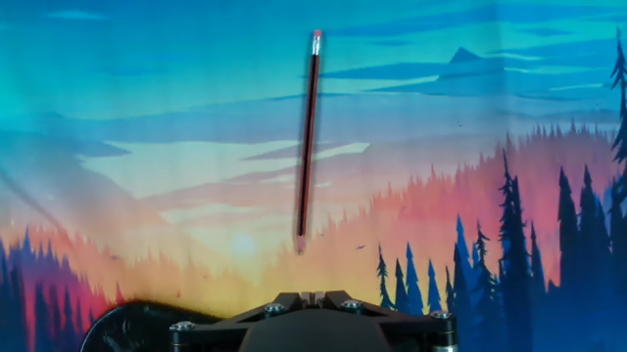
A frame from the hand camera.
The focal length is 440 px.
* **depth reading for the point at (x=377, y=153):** 37.4 cm
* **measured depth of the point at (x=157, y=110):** 37.2 cm
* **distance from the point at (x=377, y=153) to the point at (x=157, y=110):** 18.9 cm
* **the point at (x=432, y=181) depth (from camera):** 37.4 cm
